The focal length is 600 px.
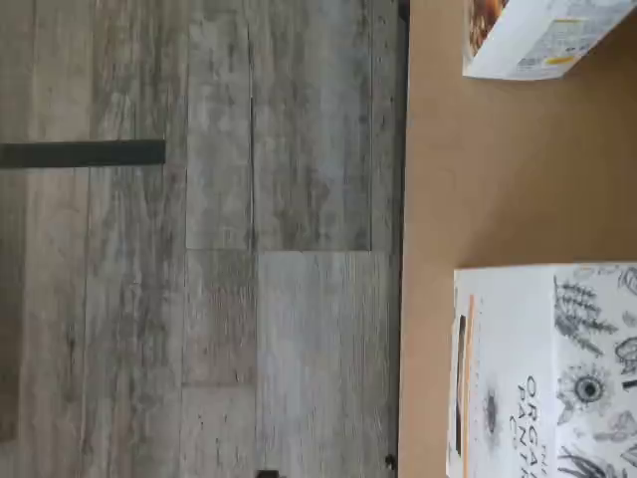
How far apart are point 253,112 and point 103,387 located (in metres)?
0.228

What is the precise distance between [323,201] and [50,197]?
0.202 m

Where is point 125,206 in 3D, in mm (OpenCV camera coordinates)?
(-148, -32, 442)

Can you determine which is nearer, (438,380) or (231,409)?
(438,380)

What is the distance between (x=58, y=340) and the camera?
43.9cm

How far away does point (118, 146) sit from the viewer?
445 millimetres

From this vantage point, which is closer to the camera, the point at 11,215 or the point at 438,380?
the point at 438,380

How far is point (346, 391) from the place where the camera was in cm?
42.8

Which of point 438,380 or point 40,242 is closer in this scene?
point 438,380

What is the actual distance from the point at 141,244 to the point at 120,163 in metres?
0.062

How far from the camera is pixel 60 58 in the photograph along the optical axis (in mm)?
453

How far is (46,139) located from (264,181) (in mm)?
165

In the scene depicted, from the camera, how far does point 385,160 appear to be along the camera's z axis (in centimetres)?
43.8

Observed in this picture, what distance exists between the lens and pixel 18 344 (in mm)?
440

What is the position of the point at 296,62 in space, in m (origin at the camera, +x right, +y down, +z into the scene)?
(-0.023, -0.139, 0.447)

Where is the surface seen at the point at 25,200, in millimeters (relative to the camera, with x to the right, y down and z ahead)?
(-223, -36, 447)

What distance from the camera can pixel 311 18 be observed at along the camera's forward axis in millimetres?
450

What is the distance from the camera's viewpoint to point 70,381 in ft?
1.433

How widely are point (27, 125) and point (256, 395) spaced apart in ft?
0.861

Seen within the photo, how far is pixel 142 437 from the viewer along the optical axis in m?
0.432

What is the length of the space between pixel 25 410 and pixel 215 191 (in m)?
0.210
